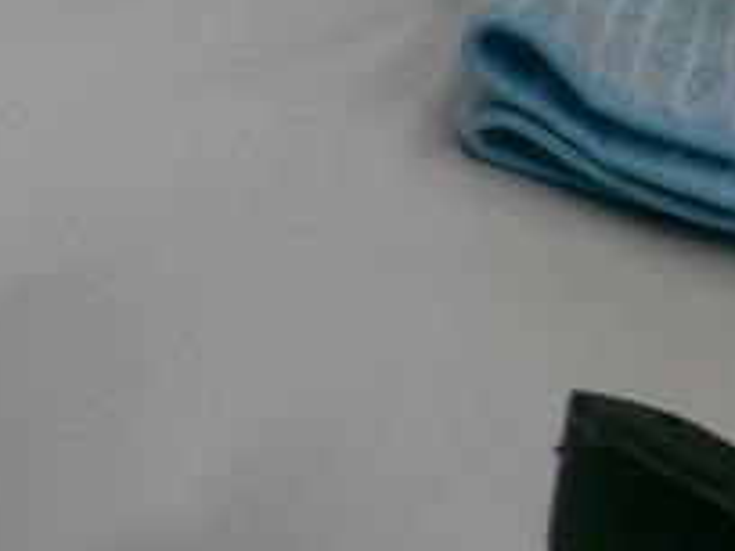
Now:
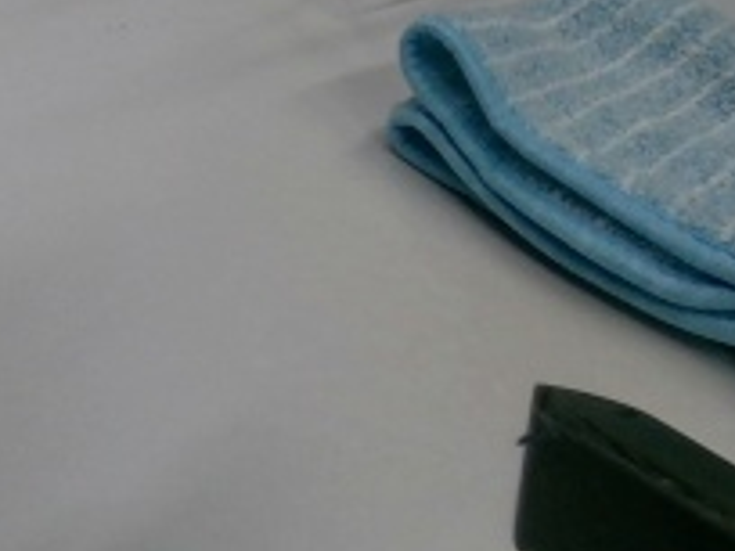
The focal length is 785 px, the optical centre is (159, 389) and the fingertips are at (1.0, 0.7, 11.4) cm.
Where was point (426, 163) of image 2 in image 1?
[518, 160]
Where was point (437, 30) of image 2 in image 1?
[504, 22]
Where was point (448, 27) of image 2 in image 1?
[512, 14]
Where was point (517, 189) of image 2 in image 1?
[636, 160]
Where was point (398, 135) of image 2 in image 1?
[481, 139]
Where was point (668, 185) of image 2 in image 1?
out of view
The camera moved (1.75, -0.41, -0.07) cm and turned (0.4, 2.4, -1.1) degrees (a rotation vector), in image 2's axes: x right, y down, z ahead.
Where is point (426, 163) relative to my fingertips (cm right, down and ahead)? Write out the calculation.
Same point in image 1: (518, 160)
Lens distortion: small
Corrected for the turn = (518, 160) rotated by (-0.4, -2.4, 1.1) degrees = (482, 176)
Disparity in x = 482 - 426 = 56 px
Pixels from centre = 482 - 159 = 323 px
Depth = (focal length × move right - pixels from centre × move ahead) / disparity = (785 × 1.75 - 323 × (-0.07)) / 56 = (1373.75 - (-22.61)) / 56 = 1396.36 / 56 = 24.9 cm
Right of the camera = (x - centre x) × depth / focal length = (426 - 159) × 24.9 / 785 = 8.5 cm
Down from the camera = (y - centre y) × depth / focal length = (163 - 389) × 24.9 / 785 = -7.2 cm
From the fingertips = (right, down, depth) - fingertips = (8.5, -7.2, 24.9) - (1.0, 0.7, 11.4) = (7.5, -7.9, 13.5) cm
Between the fingers? no
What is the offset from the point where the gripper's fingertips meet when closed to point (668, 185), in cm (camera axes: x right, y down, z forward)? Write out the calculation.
Same point in image 1: out of view, so can't triangulate
Depth by eye ≈ 22.3 cm
Right of the camera ≈ 14.6 cm
Down from the camera ≈ -5.9 cm
From the fingertips = (right, down, depth) - fingertips = (14.6, -5.9, 22.3) - (1.0, 0.7, 11.4) = (13.6, -6.6, 10.9) cm
Between the fingers? no
